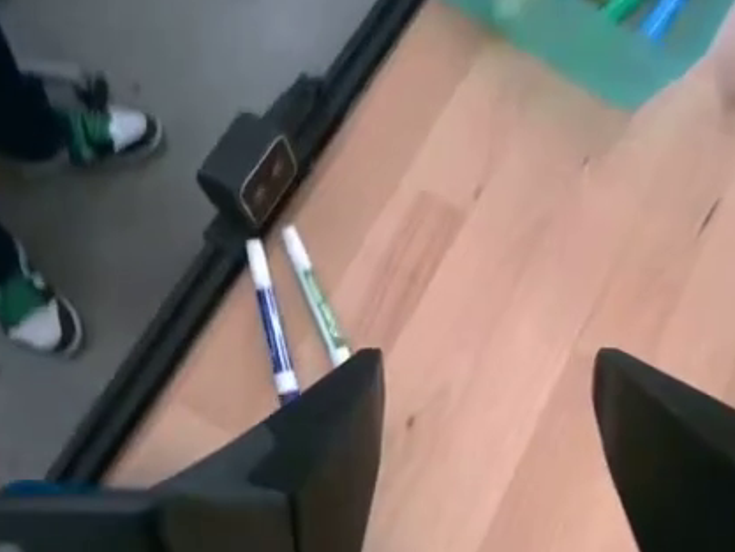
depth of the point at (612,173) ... 14 in
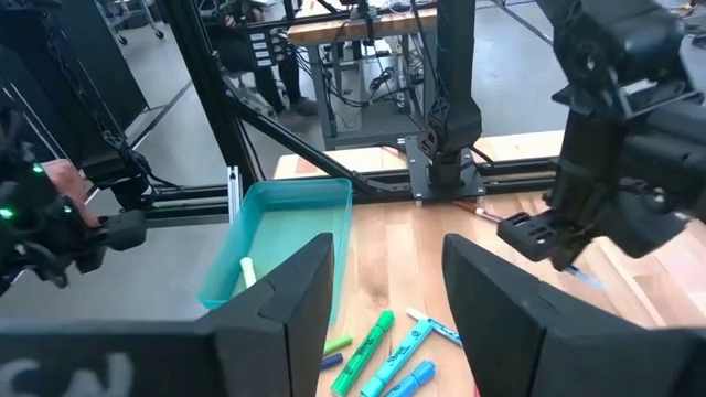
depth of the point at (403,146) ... 30 in
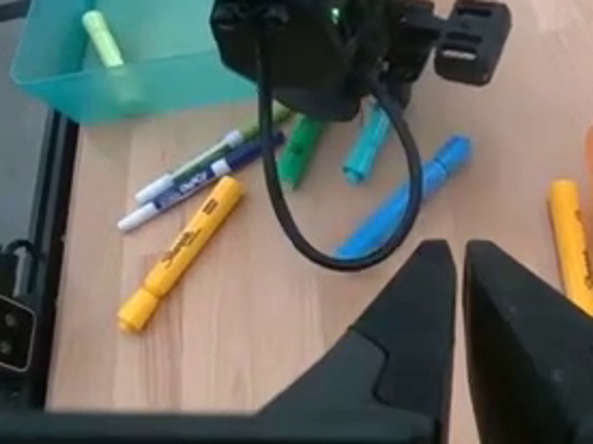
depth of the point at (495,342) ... 3 in
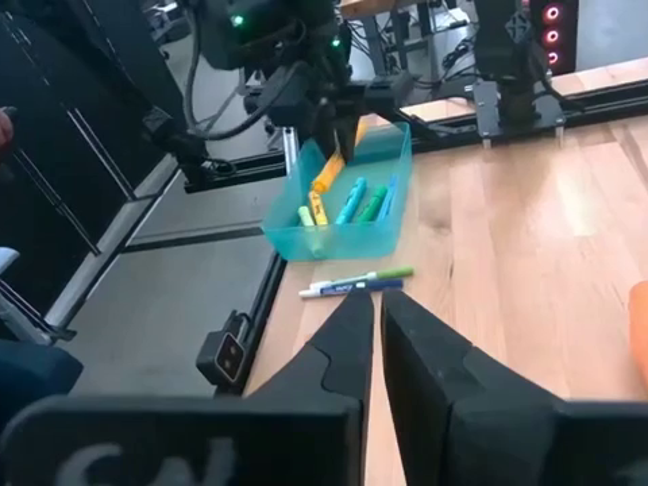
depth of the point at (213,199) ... 109 in
